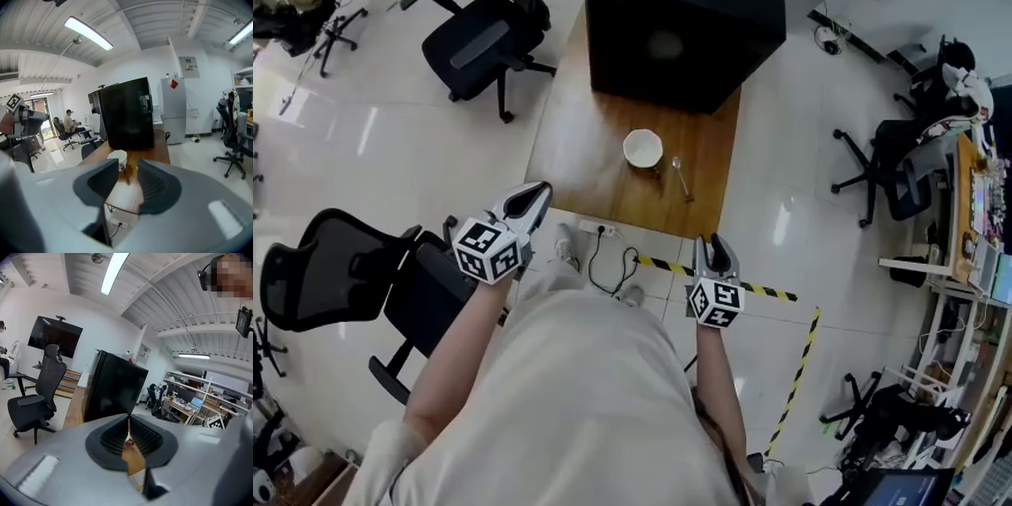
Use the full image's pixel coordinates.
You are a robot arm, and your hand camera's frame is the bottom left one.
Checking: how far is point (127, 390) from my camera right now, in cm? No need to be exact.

About 52 centimeters.

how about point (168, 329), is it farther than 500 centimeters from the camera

No.

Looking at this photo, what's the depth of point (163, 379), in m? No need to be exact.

About 3.37 meters.

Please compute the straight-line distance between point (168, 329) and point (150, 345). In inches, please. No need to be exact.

About 34 inches.

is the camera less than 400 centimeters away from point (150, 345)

Yes.

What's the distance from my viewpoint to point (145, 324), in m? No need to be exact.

About 2.20 meters.

